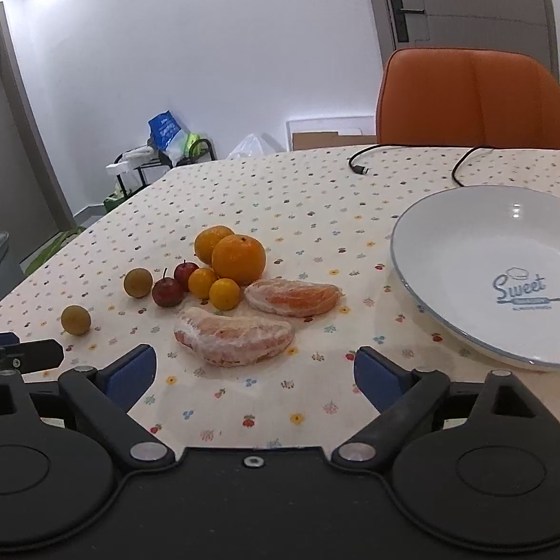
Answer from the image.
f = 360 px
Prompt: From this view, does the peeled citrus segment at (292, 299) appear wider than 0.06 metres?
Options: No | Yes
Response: No

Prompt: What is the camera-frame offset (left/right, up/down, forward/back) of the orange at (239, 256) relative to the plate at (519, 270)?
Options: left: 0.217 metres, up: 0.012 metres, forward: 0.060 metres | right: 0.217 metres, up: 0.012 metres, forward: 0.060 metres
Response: left: 0.217 metres, up: 0.012 metres, forward: 0.060 metres

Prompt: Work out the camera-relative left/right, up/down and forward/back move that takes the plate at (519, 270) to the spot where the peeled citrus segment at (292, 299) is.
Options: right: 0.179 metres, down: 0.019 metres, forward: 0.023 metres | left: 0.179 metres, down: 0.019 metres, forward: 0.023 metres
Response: left: 0.179 metres, down: 0.019 metres, forward: 0.023 metres

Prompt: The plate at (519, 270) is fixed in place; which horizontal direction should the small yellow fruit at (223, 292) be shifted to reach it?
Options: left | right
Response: right

